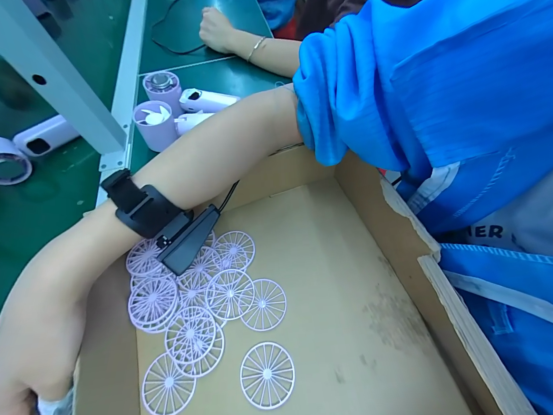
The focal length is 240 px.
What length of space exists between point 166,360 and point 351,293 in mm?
202

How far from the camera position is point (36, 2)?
2.195 ft

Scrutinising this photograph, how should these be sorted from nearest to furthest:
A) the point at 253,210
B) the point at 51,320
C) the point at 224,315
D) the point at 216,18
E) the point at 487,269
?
the point at 51,320 → the point at 487,269 → the point at 224,315 → the point at 253,210 → the point at 216,18

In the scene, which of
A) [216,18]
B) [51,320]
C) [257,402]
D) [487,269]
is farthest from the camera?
[216,18]

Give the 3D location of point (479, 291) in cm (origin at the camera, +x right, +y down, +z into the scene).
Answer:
(17.0, 7.0, 20.1)

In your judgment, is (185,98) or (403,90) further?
(185,98)

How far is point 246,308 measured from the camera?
0.837ft

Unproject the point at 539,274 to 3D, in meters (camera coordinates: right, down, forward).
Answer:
(0.166, 0.042, 0.151)

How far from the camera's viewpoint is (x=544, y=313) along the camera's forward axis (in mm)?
156

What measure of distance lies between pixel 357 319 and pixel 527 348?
0.411 ft

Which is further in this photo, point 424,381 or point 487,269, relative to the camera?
point 424,381

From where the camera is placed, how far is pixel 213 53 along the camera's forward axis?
0.507 m

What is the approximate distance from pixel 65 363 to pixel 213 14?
22.64 inches

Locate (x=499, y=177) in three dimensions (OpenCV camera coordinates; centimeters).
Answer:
(16.0, -2.2, 17.2)

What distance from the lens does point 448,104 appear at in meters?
0.166

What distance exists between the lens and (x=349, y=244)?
0.288 meters

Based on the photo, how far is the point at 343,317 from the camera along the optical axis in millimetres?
255

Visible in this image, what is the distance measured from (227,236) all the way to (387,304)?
19.3 centimetres

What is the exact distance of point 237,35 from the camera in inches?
18.36

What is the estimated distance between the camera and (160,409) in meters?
0.218

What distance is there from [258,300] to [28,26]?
0.365 meters

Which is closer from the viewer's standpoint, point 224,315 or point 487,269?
point 487,269
